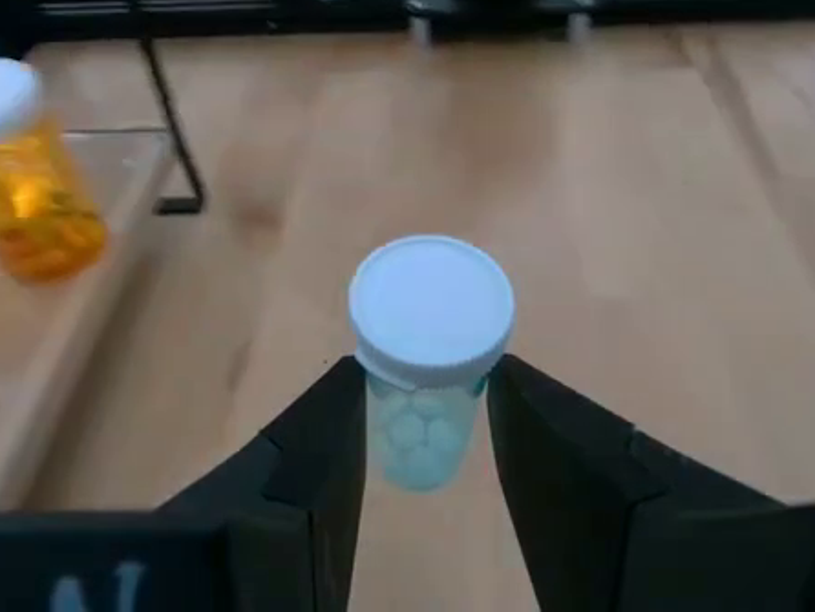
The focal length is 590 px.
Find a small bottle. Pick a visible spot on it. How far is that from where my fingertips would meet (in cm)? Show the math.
Where the fingertips would meet: at (445, 380), depth ≈ 10.9 cm
Small bottle: at (432, 298), depth ≈ 9.4 cm
Forward = object depth - fingertip depth = 9.4 - 10.9 = -1.5 cm
Right of the fingertips ≈ -0.4 cm
Down from the fingertips ≈ -1.6 cm
Total distance = sqrt(forward^2 + right^2 + down^2) = sqrt((-1.5)^2 + (-0.4)^2 + (-1.6)^2) = 2.2 cm
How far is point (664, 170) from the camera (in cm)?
30.5
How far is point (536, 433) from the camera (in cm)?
8.6
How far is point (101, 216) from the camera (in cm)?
23.9
